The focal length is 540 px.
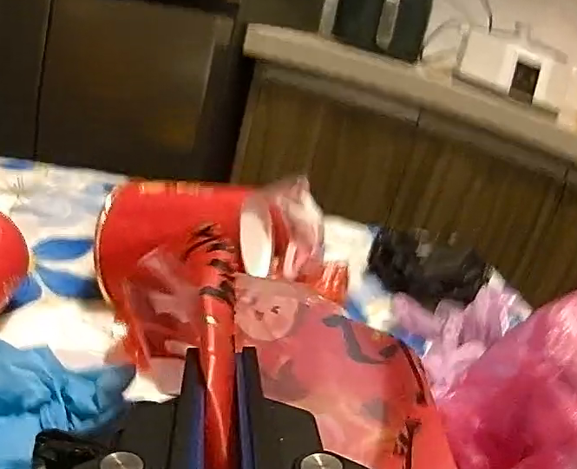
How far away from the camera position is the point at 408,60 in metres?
1.173

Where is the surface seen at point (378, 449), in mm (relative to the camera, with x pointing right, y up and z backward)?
(23, -52, -121)

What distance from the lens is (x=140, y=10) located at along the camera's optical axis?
835mm

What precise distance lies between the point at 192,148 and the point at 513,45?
710 mm

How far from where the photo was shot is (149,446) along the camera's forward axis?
3.32 inches

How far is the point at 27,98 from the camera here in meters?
0.953

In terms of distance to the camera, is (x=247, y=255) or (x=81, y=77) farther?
(x=81, y=77)

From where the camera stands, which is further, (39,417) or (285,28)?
(285,28)

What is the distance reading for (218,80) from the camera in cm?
88.5

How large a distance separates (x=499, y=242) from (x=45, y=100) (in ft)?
2.989

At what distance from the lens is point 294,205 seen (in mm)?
335

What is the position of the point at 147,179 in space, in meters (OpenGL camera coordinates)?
(-0.258, 0.101, -0.943)

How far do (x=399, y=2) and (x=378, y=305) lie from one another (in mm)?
926

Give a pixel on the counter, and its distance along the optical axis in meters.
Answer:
(459, 97), 0.861 meters

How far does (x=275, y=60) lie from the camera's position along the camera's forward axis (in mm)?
936

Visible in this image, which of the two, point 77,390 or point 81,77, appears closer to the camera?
point 77,390

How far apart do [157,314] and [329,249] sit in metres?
0.354

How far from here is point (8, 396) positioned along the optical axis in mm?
173
